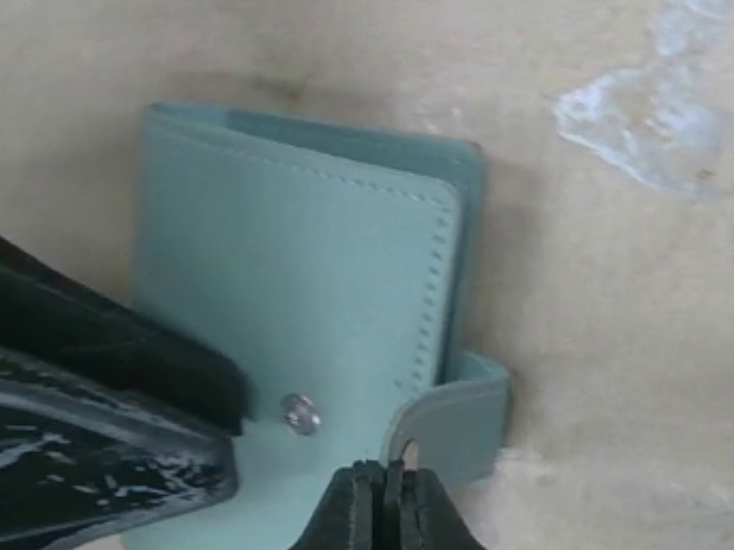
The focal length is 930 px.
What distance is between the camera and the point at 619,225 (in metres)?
0.17

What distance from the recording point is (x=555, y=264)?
0.592 feet

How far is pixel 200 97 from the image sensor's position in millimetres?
208

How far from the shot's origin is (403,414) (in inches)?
6.21

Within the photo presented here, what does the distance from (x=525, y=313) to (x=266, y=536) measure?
0.234 feet

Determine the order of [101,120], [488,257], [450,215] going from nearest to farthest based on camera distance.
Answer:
[450,215] < [488,257] < [101,120]

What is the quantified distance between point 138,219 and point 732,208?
0.12m

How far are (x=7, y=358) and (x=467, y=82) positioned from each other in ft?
0.32

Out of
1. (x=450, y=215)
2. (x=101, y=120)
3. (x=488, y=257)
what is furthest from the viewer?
(x=101, y=120)

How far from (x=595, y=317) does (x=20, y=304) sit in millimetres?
107

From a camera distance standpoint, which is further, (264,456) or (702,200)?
(264,456)

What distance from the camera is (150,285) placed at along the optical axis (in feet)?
0.67

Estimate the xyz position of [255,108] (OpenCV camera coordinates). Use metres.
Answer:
(-0.024, -0.036, 0.203)

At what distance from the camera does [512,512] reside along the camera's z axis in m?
0.19

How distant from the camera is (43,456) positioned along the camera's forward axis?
16.1 centimetres

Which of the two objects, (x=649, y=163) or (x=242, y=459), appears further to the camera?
(x=242, y=459)

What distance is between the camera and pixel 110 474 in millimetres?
166

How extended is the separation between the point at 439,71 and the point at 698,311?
68 millimetres

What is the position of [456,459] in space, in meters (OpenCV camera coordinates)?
(0.017, 0.035, 0.176)

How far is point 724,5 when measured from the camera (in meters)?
0.16

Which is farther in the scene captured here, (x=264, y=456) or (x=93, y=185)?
(x=93, y=185)

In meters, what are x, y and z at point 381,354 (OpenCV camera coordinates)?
(0.003, 0.015, 0.174)

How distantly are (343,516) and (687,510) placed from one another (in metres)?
0.09
